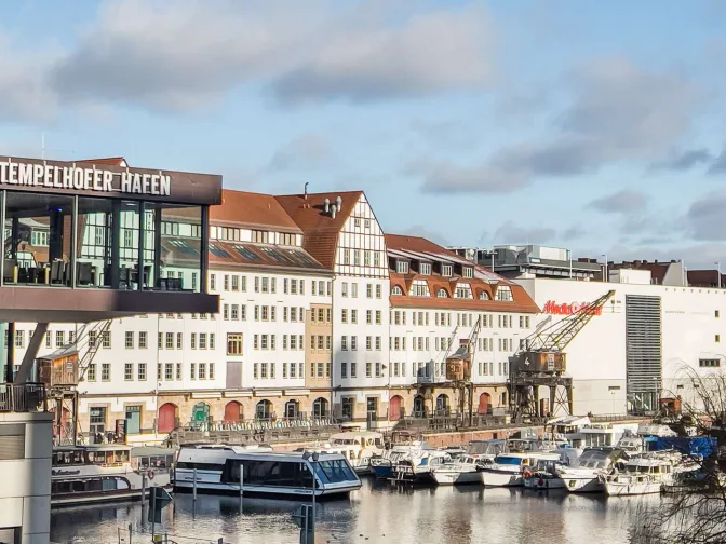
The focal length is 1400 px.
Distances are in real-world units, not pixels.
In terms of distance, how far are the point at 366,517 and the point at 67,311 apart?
112 feet

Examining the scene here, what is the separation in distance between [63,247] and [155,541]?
9.12 m

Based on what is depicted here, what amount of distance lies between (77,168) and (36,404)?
278 inches

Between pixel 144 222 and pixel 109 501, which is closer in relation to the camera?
pixel 144 222

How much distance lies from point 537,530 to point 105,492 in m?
23.0

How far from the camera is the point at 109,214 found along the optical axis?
137ft

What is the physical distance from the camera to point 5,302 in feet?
129

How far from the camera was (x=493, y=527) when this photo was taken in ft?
230

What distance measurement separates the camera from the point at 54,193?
40.2 metres

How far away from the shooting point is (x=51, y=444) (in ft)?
134

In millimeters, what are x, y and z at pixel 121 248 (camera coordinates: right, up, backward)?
(-7290, 702, -41951)

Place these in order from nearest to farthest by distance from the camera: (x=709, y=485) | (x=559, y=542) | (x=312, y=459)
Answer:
1. (x=709, y=485)
2. (x=559, y=542)
3. (x=312, y=459)

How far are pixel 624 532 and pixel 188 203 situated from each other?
34.6m

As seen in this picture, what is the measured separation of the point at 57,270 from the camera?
4059 centimetres

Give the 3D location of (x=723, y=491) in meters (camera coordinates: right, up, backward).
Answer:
(9.74, -5.95, -38.07)

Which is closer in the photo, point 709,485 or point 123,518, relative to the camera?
point 709,485

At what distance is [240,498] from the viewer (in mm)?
75144

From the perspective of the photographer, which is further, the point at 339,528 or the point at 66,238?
the point at 339,528

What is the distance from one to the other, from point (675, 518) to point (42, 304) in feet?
98.2

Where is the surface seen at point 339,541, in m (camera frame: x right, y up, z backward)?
(-1.05, -12.16, -62.97)

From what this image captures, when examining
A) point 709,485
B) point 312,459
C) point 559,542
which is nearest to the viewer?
point 709,485

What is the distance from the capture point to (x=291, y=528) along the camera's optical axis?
67.7 metres

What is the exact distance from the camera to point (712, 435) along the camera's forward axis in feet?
132
